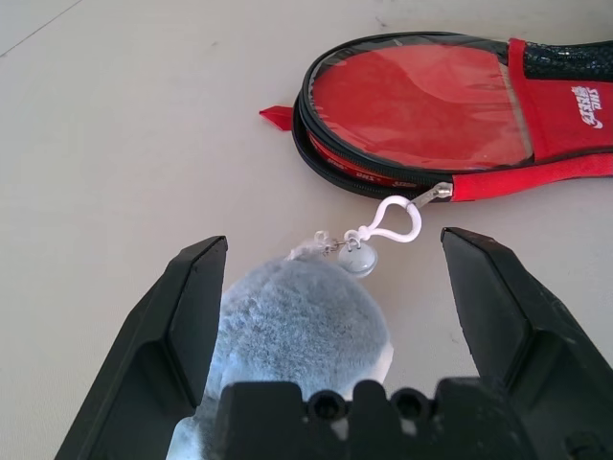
Say the depth of the spot at (492, 114).
[A] 26.9 centimeters [B] 15.5 centimeters
[A] 26.9 centimeters
Give me the range from the camera to the spot at (392, 171).
[A] 22.7 centimeters [B] 14.9 centimeters
[A] 22.7 centimeters
distance from camera to the spot at (158, 429)?
[A] 5.1 centimeters [B] 7.8 centimeters [C] 3.3 centimeters [D] 12.1 centimeters
[B] 7.8 centimeters
